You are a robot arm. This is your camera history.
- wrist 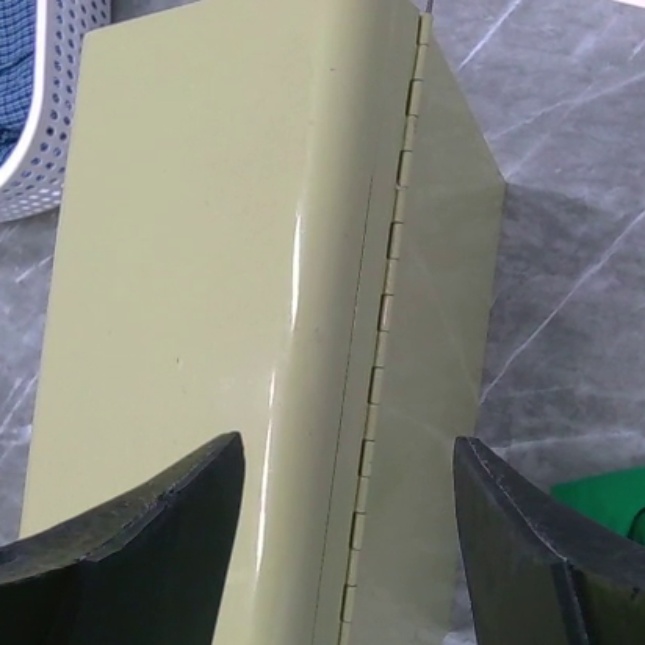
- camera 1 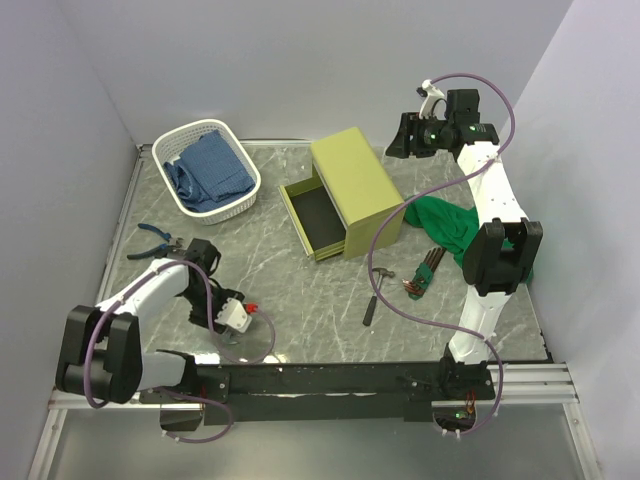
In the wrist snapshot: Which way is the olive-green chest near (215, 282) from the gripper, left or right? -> Left.
